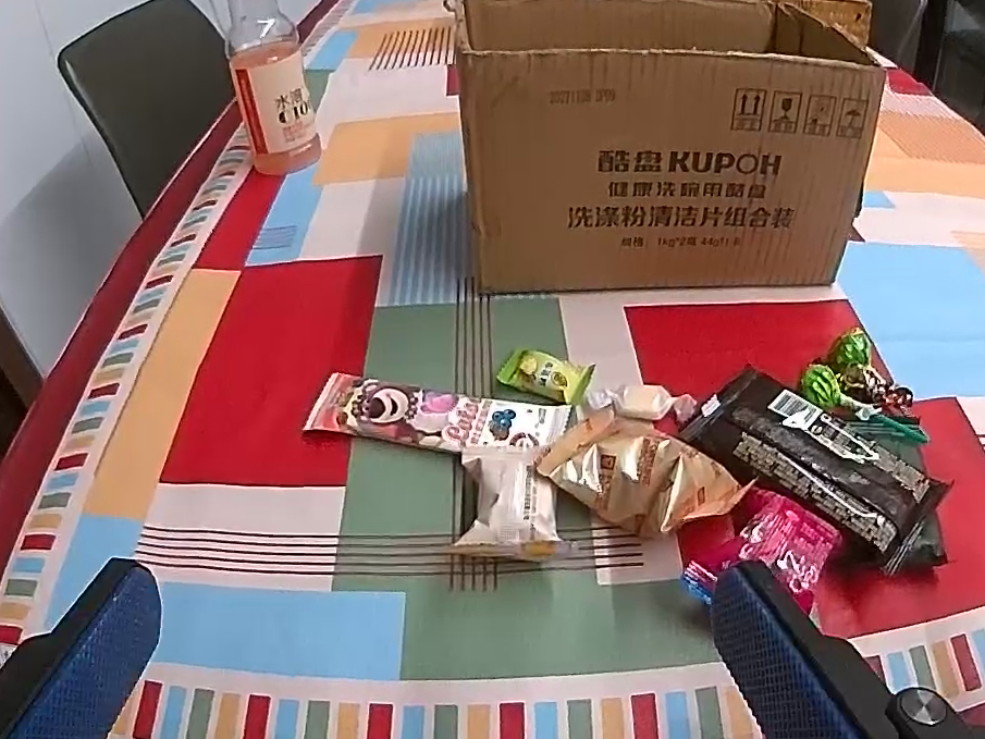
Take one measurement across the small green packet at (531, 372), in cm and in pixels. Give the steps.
Physical span ≈ 4.5 cm
Edge pixels: (500, 364), (587, 389)
Span in pixels = √((587 - 500)² + (389 - 364)²) = 91 px
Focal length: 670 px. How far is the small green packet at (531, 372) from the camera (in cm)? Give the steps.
Distance = focal length · physical span / span in pixels = 670 · 4.5 / 91 = 33.1 cm
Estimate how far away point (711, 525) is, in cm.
26.8
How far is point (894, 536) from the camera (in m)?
0.22
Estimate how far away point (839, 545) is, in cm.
23.6
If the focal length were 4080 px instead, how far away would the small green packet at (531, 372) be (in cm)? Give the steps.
Distance = focal length · physical span / span in pixels = 4080 · 4.5 / 91 = 201.8 cm
